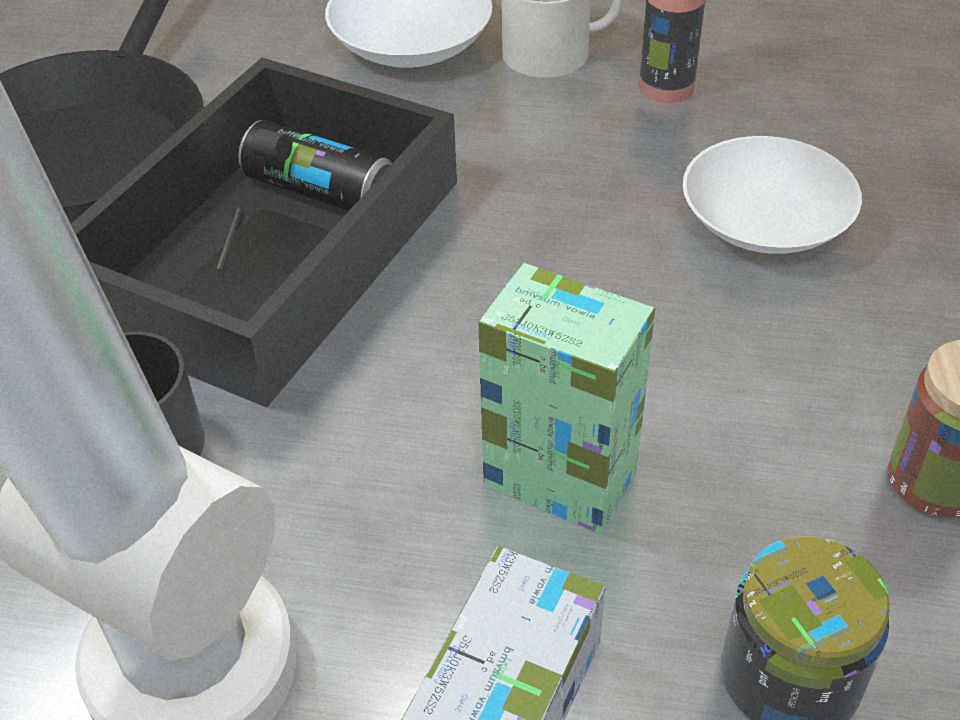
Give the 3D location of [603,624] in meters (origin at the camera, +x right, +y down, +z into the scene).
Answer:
(0.079, 0.170, 0.780)

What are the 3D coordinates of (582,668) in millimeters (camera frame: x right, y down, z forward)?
(62, 188, 737)

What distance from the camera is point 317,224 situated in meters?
1.054

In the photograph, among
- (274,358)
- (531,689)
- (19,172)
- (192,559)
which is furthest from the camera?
(274,358)

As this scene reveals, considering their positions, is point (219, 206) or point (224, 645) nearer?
point (224, 645)

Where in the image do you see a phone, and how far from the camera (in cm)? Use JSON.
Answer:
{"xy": [253, 264], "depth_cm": 100.8}

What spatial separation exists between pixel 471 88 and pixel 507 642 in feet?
2.155

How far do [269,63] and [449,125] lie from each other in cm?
18.8

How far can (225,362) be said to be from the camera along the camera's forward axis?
89.8 centimetres

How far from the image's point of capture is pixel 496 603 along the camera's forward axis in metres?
0.716

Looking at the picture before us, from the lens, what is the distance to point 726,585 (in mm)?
798

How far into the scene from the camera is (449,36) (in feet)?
4.106

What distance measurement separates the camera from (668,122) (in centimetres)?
114.9

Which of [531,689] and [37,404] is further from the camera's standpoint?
[531,689]

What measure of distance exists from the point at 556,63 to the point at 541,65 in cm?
1.5

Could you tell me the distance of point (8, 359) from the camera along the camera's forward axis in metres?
0.477

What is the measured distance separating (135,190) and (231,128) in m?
0.128

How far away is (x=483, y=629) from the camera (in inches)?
27.75
